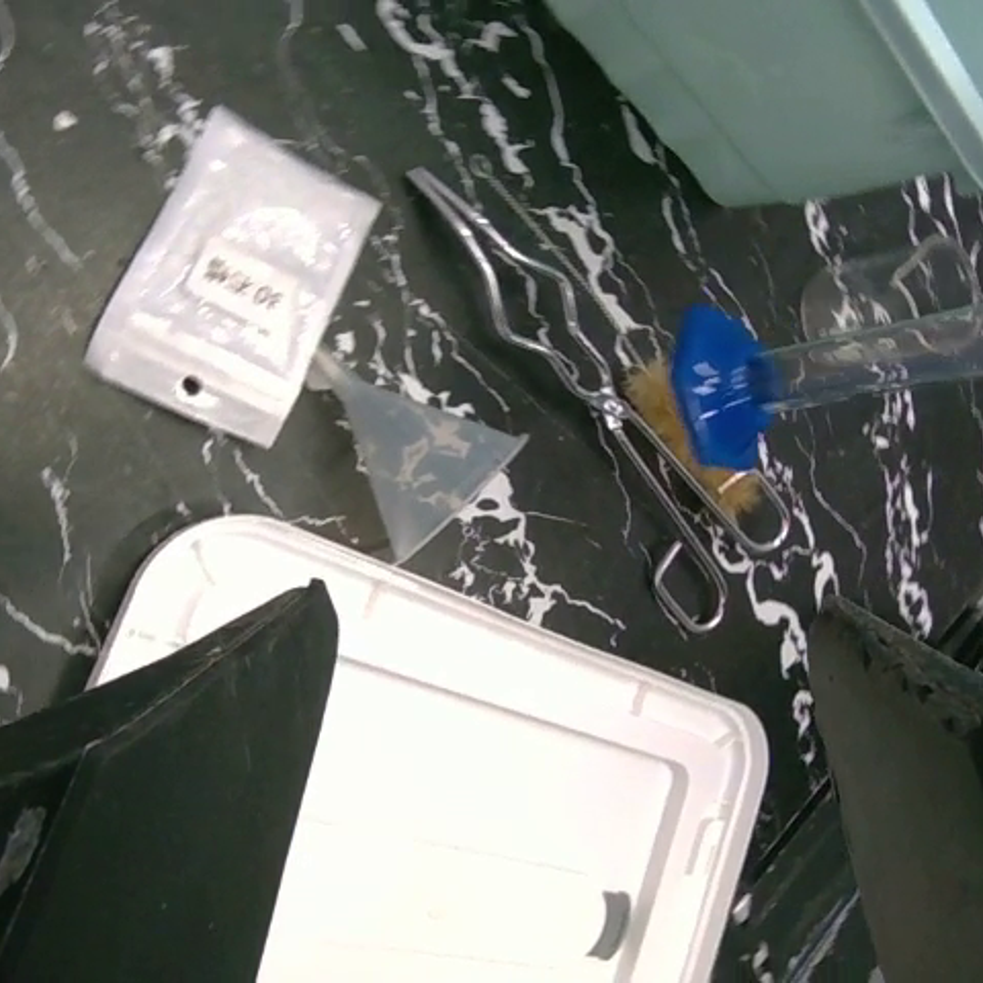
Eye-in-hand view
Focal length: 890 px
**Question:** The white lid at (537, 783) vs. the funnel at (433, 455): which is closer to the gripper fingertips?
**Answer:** the funnel

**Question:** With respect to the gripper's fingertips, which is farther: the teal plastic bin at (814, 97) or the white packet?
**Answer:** the teal plastic bin

